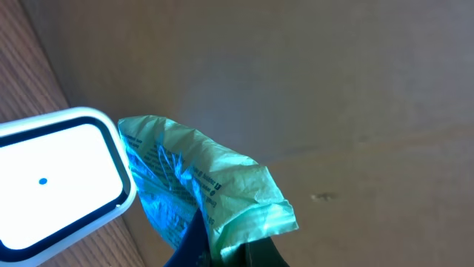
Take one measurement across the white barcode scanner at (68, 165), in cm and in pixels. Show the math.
Actual size ≈ 9.3 cm
Edges: (68, 109), (68, 246)
Size in pixels = 246 - 109 = 137 px
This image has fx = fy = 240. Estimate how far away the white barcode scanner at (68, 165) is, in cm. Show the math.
Distance = focal length × actual size / size in pixels = 240 × 9.3 / 137 = 16.3 cm
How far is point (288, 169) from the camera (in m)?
0.206
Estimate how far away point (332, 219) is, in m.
0.204
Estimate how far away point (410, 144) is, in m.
0.170
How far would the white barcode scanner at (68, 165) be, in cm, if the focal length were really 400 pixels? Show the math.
Distance = focal length × actual size / size in pixels = 400 × 9.3 / 137 = 27.2 cm
